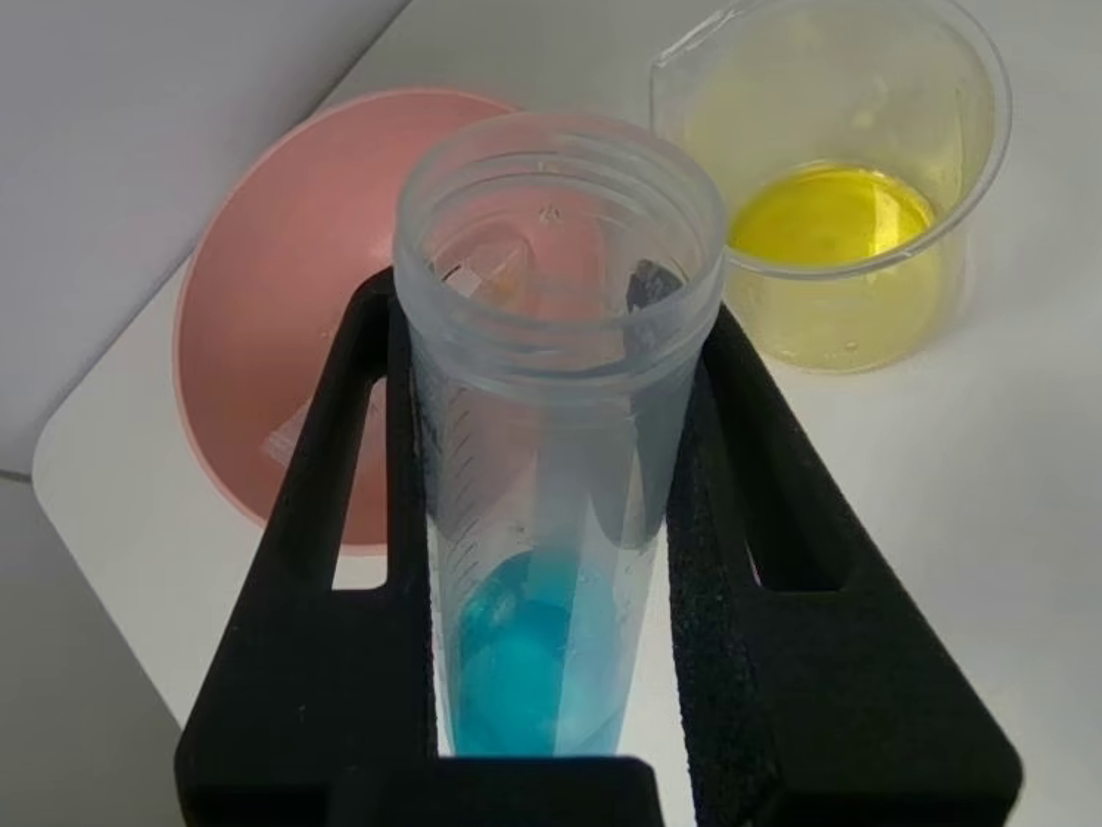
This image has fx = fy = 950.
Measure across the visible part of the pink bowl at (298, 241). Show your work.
Physical size ≈ 13.4 cm
Edges: (193, 445), (409, 88)
Size in pixels = √((409 − 193)² + (445 − 88)²) = 417 px
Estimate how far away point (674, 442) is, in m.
0.107
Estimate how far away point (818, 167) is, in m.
0.329
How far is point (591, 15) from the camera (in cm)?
38.2
